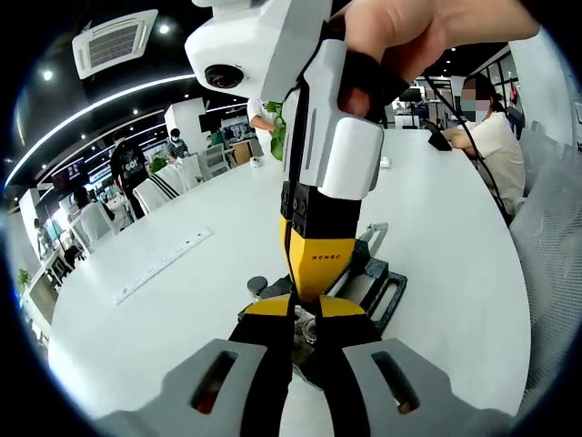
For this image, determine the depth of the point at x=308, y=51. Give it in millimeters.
about 60 mm
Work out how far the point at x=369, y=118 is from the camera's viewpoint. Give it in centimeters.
about 6.7 cm
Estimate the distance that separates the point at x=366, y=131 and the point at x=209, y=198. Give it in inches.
about 27.3 in
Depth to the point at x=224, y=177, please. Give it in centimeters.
about 92.1 cm
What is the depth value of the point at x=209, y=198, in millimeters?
about 657 mm
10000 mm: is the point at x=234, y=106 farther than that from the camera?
no
